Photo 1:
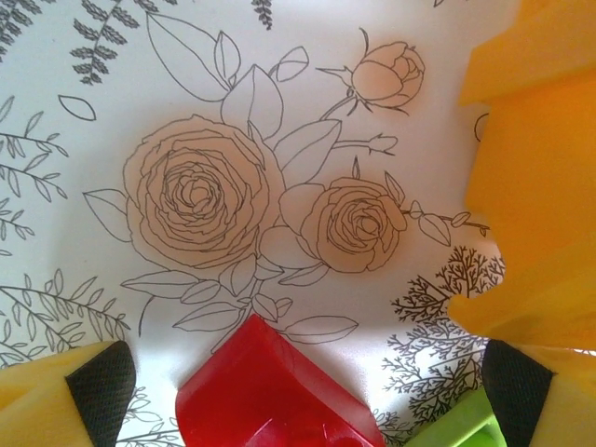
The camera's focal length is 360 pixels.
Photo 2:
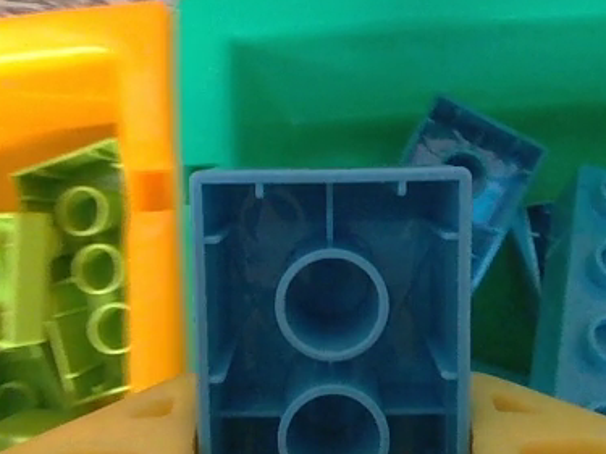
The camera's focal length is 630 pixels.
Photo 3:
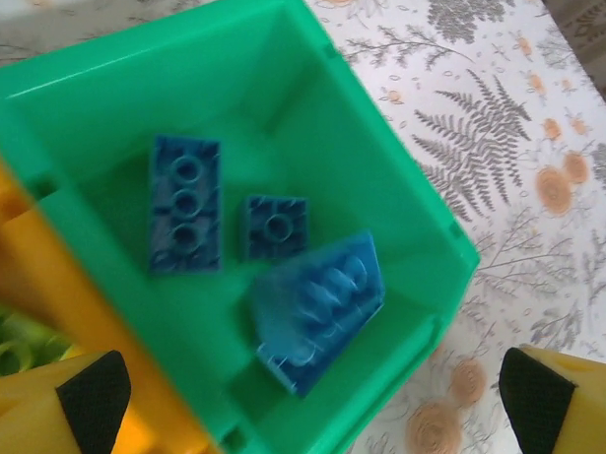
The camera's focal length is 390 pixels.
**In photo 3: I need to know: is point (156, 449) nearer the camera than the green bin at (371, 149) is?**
Yes.

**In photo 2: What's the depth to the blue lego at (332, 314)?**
8.1 centimetres.

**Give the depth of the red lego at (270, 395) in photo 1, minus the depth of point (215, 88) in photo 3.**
-9.1 centimetres.

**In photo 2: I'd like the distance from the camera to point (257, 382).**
8.1 centimetres.

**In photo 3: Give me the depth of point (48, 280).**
10.1 centimetres.

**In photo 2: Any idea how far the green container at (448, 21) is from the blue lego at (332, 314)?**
5.5 centimetres.

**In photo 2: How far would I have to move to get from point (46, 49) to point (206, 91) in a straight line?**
3.2 centimetres.

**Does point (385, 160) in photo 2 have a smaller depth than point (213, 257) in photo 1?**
No.

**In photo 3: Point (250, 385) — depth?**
18.5 centimetres.

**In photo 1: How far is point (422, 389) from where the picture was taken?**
10.8 centimetres.

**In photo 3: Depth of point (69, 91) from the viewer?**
12.1 centimetres.

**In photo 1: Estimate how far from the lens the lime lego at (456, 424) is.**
10.4 centimetres.

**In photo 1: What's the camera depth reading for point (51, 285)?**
9.3 centimetres.

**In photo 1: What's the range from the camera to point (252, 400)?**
8.7 centimetres.

